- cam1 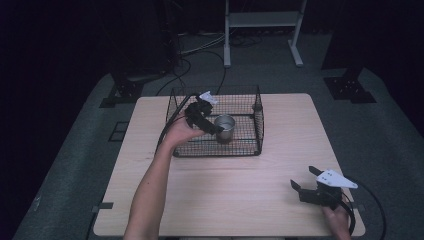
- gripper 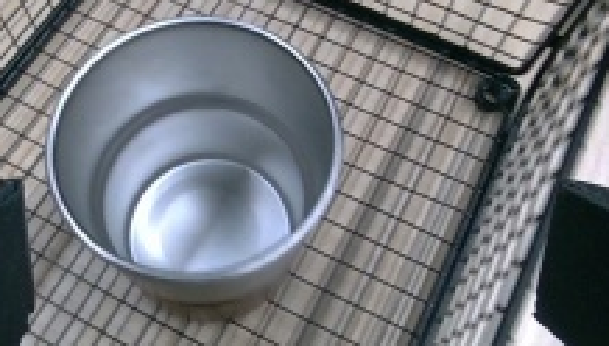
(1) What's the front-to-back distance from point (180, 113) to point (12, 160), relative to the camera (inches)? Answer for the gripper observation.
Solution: That's about 1.4 in.
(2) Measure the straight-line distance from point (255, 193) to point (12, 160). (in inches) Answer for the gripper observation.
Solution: Estimated: 4.2 in.
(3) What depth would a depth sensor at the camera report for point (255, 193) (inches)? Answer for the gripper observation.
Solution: Point (255, 193) sits about 9.6 in away.
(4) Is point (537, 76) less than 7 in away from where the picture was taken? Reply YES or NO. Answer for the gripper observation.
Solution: NO
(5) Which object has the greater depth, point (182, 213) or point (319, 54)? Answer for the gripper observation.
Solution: That would be point (319, 54).
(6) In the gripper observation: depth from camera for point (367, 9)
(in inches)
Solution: 11.3 in from the camera.
